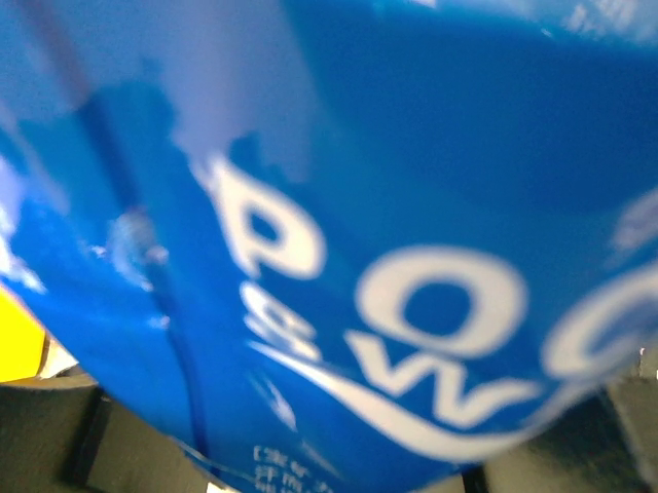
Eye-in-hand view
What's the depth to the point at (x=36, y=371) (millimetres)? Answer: 336 mm.
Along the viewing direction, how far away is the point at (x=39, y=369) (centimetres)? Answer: 33.8 cm.
